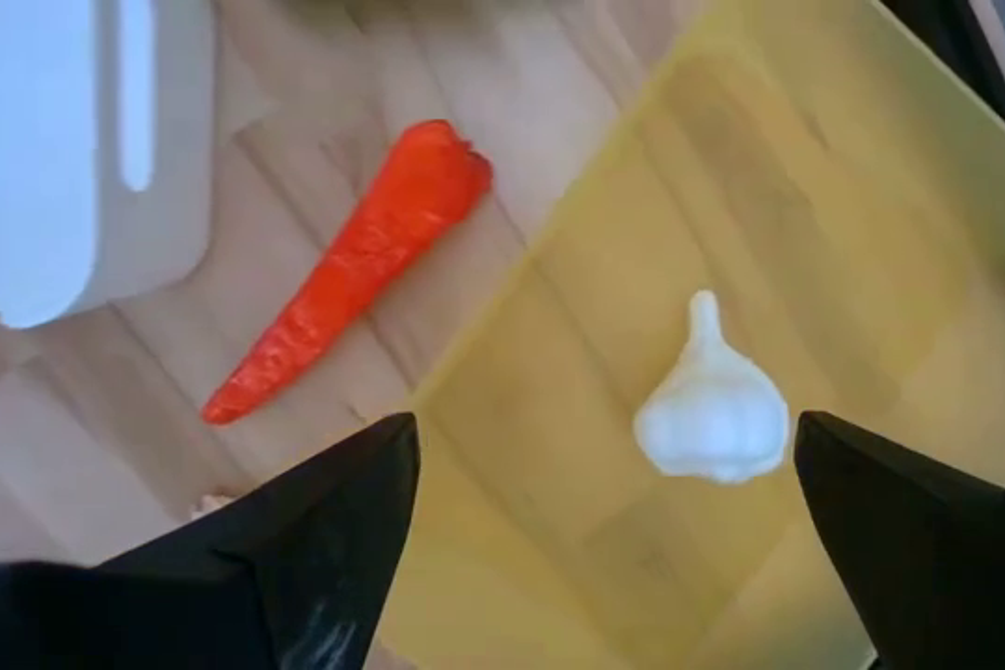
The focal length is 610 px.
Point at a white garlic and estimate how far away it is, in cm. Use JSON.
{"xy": [711, 414], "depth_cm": 21.3}
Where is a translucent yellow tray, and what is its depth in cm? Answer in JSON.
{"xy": [881, 222], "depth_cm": 26.0}
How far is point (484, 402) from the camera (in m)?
0.26
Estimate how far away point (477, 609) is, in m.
0.27
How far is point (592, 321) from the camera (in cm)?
25.4
